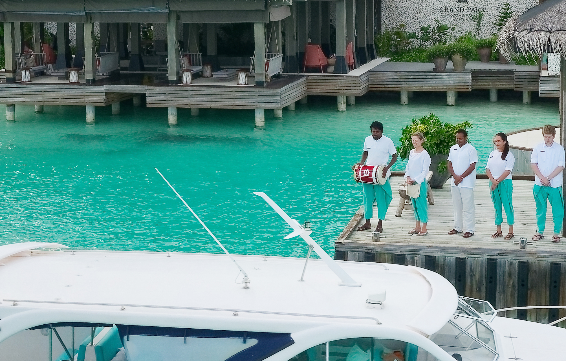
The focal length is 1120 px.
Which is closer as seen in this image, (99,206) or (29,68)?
(99,206)

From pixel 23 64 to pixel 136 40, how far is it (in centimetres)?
367

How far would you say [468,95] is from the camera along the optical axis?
34.6 m

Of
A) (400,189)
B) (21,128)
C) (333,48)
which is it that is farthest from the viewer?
(333,48)

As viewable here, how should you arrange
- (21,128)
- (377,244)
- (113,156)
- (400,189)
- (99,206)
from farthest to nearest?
1. (21,128)
2. (113,156)
3. (99,206)
4. (400,189)
5. (377,244)

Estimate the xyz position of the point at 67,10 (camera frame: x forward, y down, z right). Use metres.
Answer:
(30.69, -4.65, -5.89)

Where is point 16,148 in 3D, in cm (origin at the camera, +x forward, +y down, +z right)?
(2694, -78, -639)

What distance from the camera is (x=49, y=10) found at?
1219 inches

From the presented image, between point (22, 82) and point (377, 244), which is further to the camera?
point (22, 82)

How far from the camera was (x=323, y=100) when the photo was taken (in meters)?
34.2

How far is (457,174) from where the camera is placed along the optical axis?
13.1 m

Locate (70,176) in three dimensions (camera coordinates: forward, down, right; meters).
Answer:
(22.97, -0.08, -4.34)

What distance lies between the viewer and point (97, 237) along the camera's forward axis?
17404mm

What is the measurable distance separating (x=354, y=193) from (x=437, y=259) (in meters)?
7.64

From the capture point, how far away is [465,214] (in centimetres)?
1339

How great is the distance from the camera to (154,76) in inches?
1324

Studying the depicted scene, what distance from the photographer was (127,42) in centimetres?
3577

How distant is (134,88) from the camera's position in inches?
1196

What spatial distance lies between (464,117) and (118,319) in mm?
22862

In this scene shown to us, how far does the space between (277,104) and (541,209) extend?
54.1 ft

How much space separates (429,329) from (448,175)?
24.8 ft

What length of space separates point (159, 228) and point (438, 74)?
16283mm
